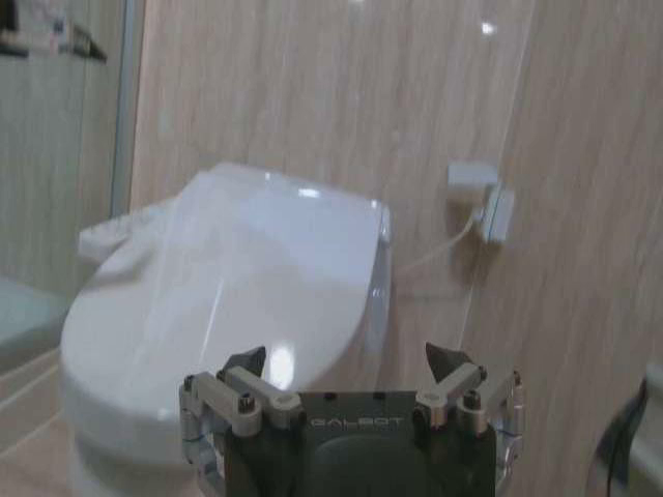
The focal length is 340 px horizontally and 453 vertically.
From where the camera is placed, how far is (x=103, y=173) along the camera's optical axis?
0.912 meters

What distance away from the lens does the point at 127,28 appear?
874 millimetres

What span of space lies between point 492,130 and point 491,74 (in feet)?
0.325

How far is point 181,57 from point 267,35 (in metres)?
0.236

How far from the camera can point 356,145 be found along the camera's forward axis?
0.855 metres

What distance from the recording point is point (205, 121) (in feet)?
2.899

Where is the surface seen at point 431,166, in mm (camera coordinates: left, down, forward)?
(-248, -165, 836)

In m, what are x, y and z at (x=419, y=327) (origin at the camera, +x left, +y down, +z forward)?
(-0.221, 0.140, 0.856)

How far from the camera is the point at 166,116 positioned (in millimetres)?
896

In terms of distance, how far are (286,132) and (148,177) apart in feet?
1.284

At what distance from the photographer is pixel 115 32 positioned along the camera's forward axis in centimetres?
86.0

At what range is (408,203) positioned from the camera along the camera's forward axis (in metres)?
0.855

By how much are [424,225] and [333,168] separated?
0.258m

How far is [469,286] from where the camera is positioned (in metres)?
0.829

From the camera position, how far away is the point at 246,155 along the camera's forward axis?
35.58 inches

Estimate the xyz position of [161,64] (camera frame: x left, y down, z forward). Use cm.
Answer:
(45.4, -37.8, 88.8)

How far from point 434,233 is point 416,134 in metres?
0.191

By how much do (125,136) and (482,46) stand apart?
3.056 ft
